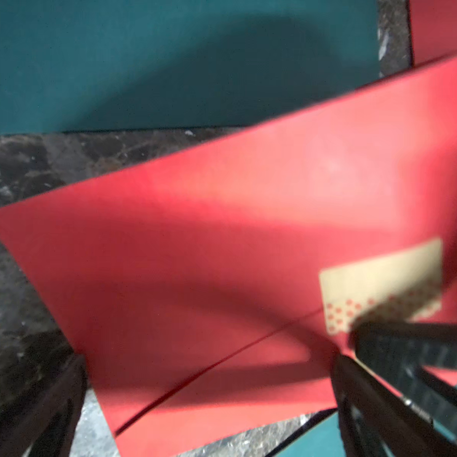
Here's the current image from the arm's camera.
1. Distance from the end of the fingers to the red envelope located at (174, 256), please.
Approximately 4.1 centimetres.
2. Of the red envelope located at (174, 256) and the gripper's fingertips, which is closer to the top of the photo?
The red envelope located at (174, 256).
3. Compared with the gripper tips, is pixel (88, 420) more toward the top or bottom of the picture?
Bottom.
